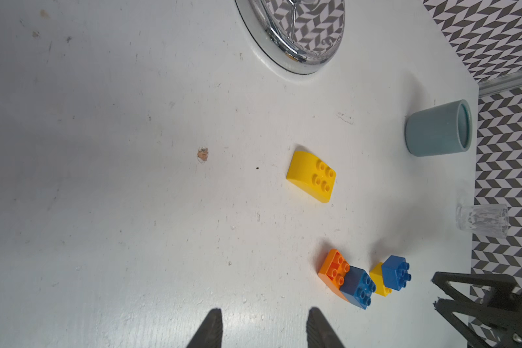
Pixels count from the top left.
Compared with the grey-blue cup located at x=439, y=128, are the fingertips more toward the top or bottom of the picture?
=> Bottom
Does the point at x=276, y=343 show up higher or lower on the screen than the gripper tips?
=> Lower
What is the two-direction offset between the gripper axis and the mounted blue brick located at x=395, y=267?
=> Right: 20.1 cm, then down: 14.5 cm
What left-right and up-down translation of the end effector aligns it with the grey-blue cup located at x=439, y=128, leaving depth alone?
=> Right: 29.9 cm, then up: 0.8 cm
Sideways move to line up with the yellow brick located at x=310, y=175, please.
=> Right: 6.4 cm
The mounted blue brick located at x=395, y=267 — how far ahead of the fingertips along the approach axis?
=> Approximately 16.5 cm
